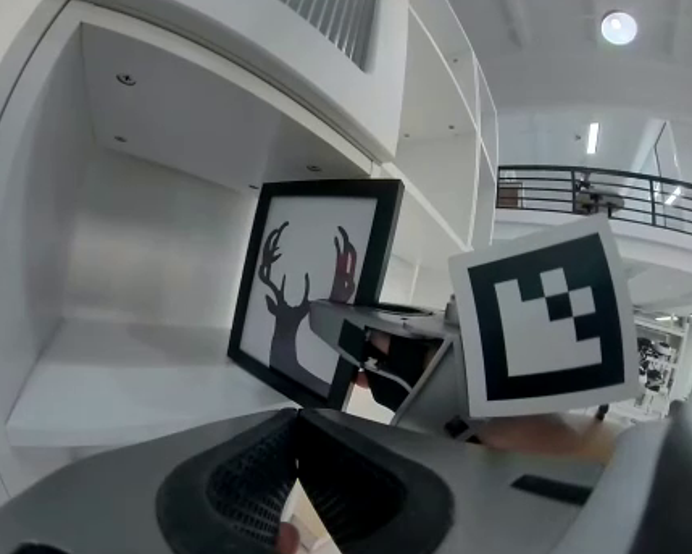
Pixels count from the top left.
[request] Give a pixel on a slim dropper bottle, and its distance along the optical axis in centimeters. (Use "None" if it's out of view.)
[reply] None
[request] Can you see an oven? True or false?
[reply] False.
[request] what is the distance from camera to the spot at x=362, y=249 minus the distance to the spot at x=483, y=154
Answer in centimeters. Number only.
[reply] -45.5
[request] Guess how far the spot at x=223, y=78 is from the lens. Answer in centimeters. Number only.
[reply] 11.9
